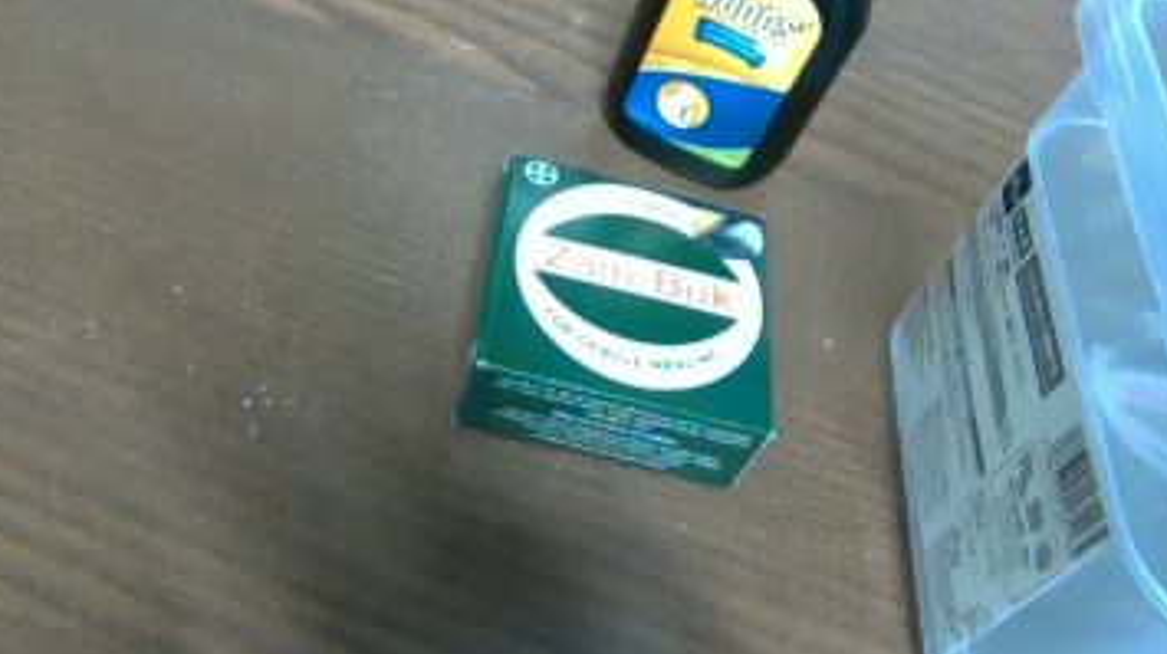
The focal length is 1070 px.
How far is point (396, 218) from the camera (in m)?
0.264
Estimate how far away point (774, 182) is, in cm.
29.7
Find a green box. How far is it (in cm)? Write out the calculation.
Position in the image: (626, 323)
Opposite edges: (480, 288), (771, 355)
Apparent size = √((771 - 480)² + (355 - 288)²) = 299 px
Real size ≈ 6.4 cm
Distance = focal length × real size / apparent size = 1070 × 6.4 / 299 = 22.9 cm
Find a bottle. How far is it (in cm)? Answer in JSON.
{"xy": [747, 14], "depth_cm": 25.0}
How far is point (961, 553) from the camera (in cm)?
21.3
